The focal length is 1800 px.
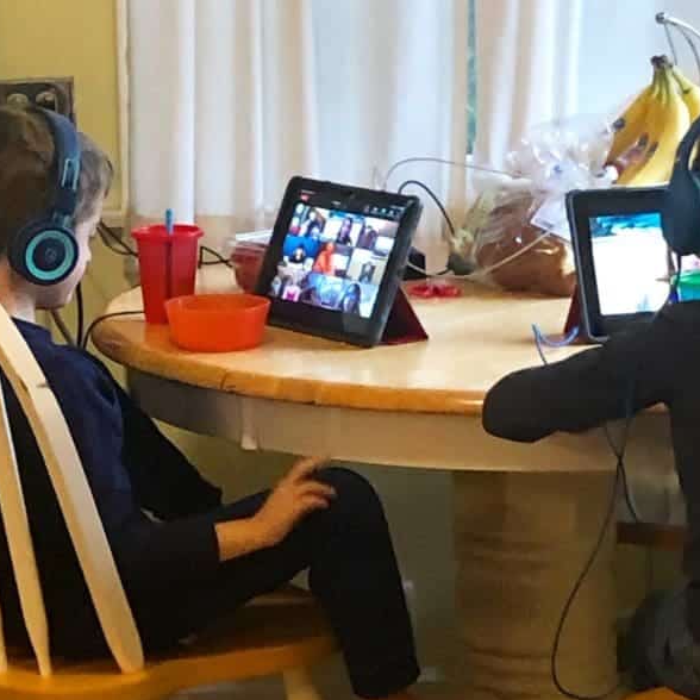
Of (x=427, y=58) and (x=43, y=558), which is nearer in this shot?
(x=43, y=558)

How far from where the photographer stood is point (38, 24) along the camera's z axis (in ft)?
8.76

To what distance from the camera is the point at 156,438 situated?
2238mm

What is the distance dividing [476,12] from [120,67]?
53cm

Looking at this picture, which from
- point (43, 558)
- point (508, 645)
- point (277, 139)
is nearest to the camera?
point (43, 558)

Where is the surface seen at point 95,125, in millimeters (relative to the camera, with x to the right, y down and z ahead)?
(-382, -337, 2699)

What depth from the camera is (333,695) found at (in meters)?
2.85

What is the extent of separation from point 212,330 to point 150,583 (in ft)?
1.04

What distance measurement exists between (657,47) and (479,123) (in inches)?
11.5

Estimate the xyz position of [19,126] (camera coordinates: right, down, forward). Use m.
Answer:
(-0.36, -0.24, 1.96)

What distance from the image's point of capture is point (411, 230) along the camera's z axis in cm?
204

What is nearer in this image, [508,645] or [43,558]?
[43,558]

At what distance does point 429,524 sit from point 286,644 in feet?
2.94

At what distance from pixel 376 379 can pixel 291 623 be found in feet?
1.07

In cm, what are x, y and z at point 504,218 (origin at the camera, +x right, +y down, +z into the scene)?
(20, -17, 236)

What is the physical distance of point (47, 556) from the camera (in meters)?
1.90

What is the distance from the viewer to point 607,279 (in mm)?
2057

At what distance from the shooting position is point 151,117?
2.65 metres

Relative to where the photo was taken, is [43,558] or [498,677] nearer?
[43,558]

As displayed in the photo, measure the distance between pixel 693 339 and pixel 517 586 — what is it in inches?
24.0

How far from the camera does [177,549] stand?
6.14 ft

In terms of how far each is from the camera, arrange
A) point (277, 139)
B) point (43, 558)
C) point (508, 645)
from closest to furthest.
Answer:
point (43, 558)
point (508, 645)
point (277, 139)

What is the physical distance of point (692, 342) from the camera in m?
1.74
